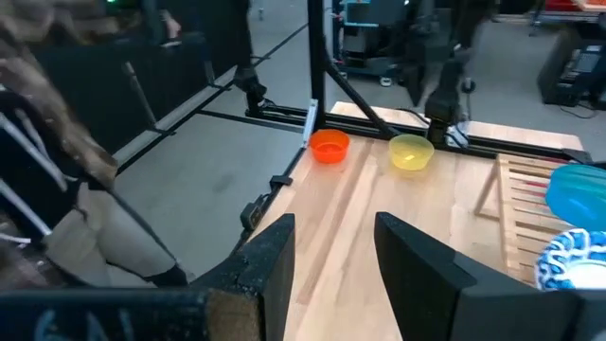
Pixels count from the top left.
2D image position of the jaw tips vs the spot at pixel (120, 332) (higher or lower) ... Higher.
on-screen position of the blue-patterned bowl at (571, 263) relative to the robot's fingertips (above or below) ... Below.
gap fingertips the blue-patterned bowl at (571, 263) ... 43.8 centimeters.
